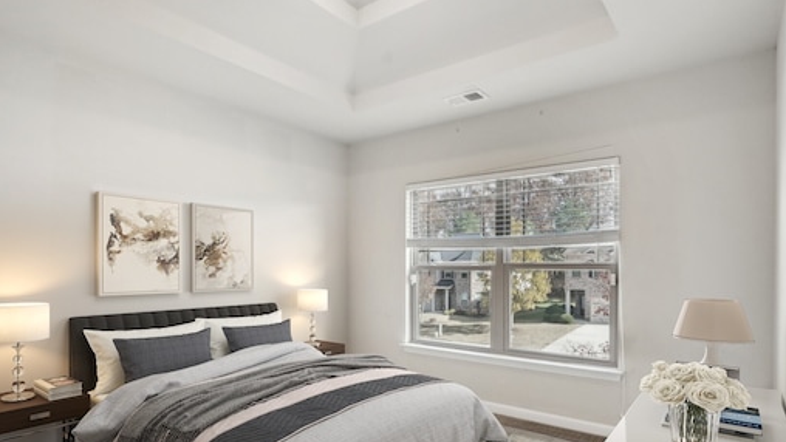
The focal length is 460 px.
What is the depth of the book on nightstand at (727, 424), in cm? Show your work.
Edges: (662, 422), (762, 422)
Real span ≈ 36.9 cm
Span in the image = 762 - 662 = 100 px
Depth = focal length × real span / span in the image = 460 × 36.9 / 100 = 169.7 cm
